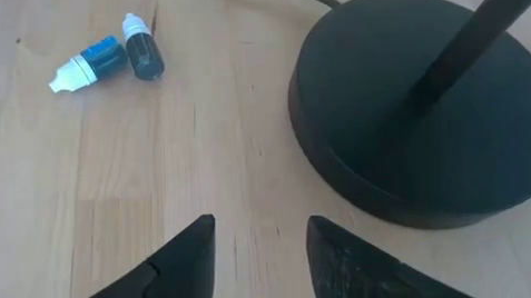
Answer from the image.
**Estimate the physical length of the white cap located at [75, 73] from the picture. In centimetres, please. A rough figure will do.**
It's about 3 centimeters long.

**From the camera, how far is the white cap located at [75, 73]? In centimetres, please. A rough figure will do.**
21 centimeters from the camera.

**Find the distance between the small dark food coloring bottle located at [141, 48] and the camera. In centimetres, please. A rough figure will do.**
The small dark food coloring bottle located at [141, 48] sits about 22 centimeters away.

